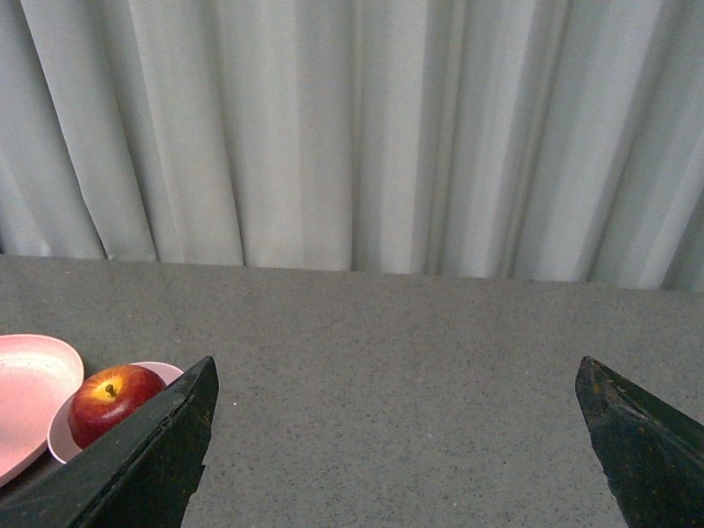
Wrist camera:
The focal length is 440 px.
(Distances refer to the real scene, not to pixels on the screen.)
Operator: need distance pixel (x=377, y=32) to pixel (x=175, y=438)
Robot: 574 mm
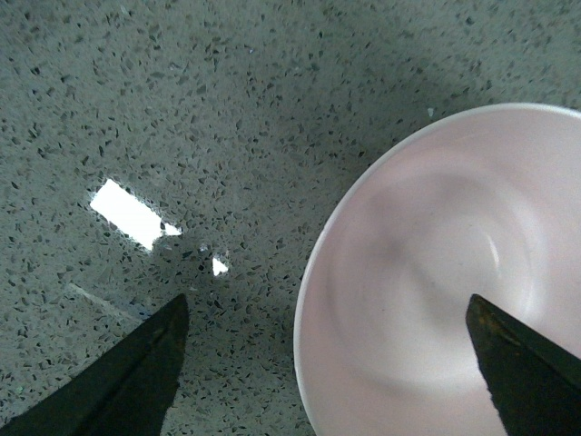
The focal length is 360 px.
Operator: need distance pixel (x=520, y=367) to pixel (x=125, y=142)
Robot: 131 mm
